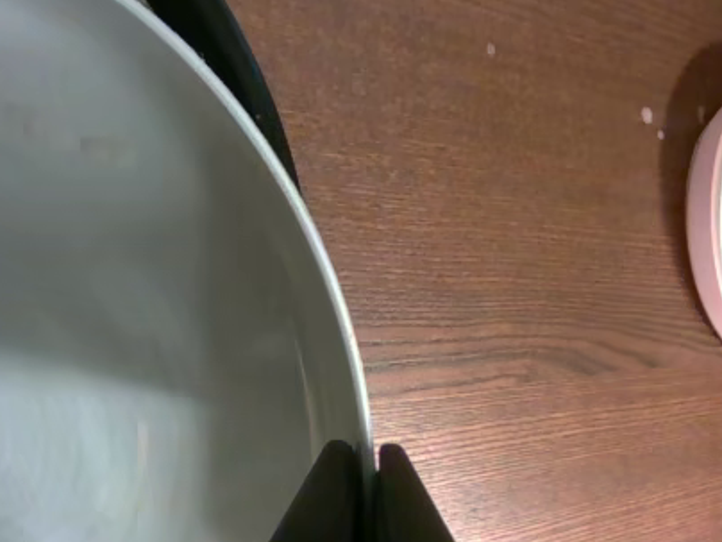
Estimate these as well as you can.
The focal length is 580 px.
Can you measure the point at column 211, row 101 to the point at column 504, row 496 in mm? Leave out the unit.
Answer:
220
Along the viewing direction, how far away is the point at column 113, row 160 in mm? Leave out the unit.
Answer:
121
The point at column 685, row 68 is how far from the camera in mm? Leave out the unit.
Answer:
336
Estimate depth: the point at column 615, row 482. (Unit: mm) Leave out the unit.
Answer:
296
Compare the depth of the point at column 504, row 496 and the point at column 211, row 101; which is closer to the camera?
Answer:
point at column 211, row 101
